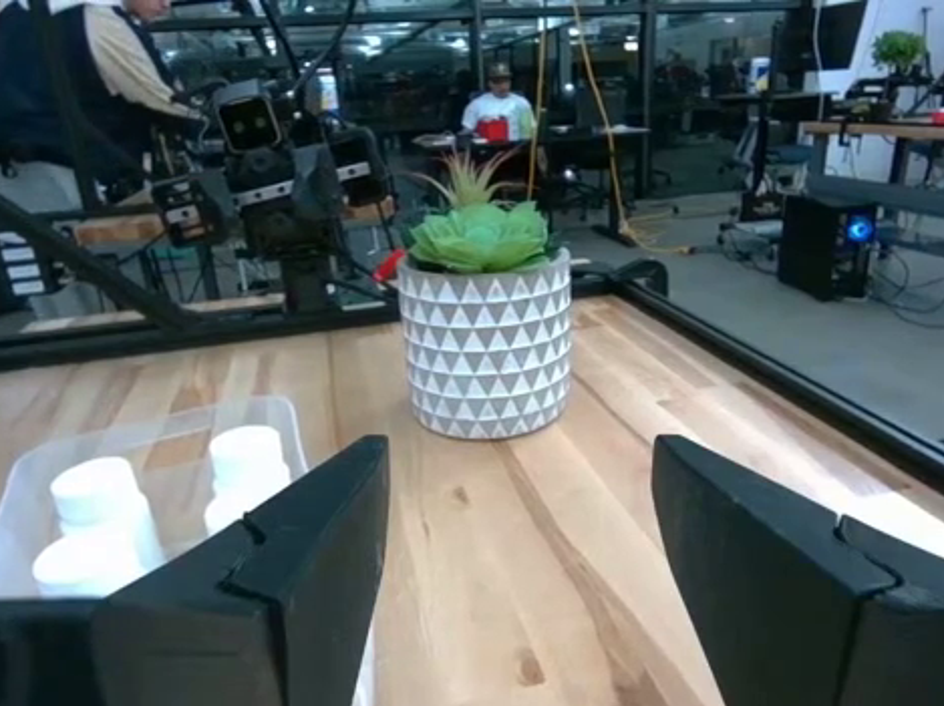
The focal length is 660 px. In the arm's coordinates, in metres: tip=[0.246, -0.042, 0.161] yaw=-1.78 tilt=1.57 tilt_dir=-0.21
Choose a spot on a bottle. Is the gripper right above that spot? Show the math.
Bottle: at (103, 505)
Going straight down, the gripper lands: below the picture
Offset right in the picture ≈ -0.179 m
Offset up in the picture ≈ 0.145 m
Picture right, in the arm's axes = (cos(yaw), sin(yaw)) = (cos(-1.78), sin(-1.78)) = (-0.208, -0.978)
Picture up, in the arm's axes = (-sin(yaw), cos(yaw)) = (0.978, -0.208)
Move = offset right * picture right + offset up * picture up = -0.179 * (-0.208, -0.978) + 0.145 * (0.978, -0.208) = (0.179, 0.145) m
Goal = tip + move = (0.246, -0.042) + (0.179, 0.145) = (0.425, 0.103) m
Distance to move = sqrt(0.179^2 + 0.145^2) = 0.230 m
Lined up (within 0.02 m)? 0.230 >= 0.02, so no
